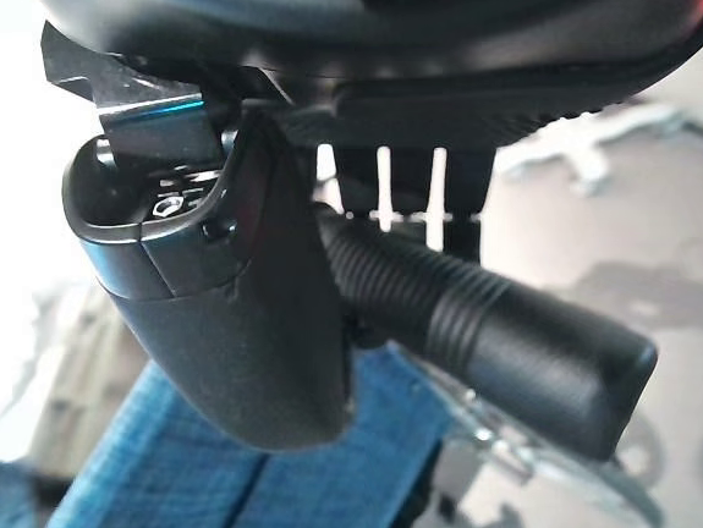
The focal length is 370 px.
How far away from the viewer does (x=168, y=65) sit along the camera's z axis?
0.054 meters

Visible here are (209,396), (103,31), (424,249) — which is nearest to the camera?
(103,31)

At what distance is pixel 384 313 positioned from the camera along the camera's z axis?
9.3 centimetres

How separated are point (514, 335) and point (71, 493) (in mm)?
170

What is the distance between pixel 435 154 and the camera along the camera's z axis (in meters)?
0.118

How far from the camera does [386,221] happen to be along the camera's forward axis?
134 mm

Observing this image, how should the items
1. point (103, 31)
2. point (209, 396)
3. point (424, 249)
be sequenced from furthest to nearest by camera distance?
point (424, 249)
point (209, 396)
point (103, 31)

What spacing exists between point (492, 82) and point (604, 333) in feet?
0.172

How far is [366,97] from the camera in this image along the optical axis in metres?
0.062

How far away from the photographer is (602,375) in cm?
6.6

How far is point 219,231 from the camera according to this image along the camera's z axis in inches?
2.06

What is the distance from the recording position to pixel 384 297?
3.65 inches

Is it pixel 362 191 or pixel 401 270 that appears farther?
pixel 362 191

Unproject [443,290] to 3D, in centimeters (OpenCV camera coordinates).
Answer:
(2.2, 0.6, 8.7)

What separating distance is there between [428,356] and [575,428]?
0.107 feet

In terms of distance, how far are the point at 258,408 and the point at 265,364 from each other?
13 millimetres

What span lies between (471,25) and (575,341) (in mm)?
59

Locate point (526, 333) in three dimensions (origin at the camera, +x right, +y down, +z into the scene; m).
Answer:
(0.037, 0.014, 0.076)

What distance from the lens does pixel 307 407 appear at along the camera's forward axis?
7.9 centimetres

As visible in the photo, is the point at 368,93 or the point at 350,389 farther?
the point at 350,389

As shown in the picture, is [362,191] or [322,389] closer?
[322,389]

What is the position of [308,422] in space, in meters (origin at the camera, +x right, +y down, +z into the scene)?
(-0.009, 0.035, 0.081)

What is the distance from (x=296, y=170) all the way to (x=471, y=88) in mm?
34
